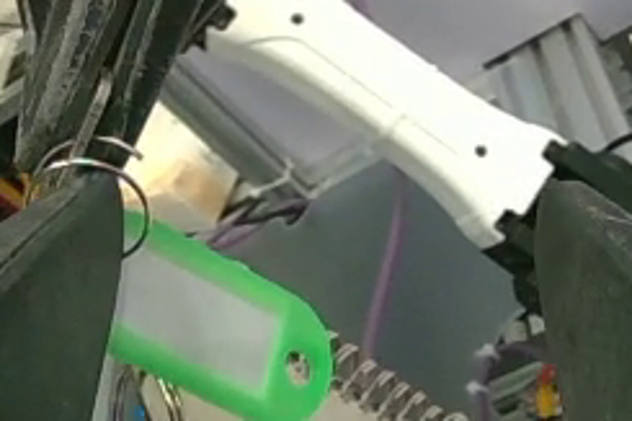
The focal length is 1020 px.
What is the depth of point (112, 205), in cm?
14.3
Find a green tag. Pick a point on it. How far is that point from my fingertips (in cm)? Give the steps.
Where the fingertips would meet: pixel (325, 199), depth ≈ 14.9 cm
Green tag: pixel (215, 331), depth ≈ 14.1 cm
Forward = object depth - fingertip depth = 14.1 - 14.9 = -0.8 cm
Right of the fingertips ≈ -1.5 cm
Down from the fingertips ≈ 1.7 cm
Straight-line distance = √(forward² + right² + down²) = √((-0.8)² + (-1.5)² + 1.7²) = 2.4 cm
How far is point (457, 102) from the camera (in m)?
0.549
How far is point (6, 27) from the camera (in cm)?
144.1
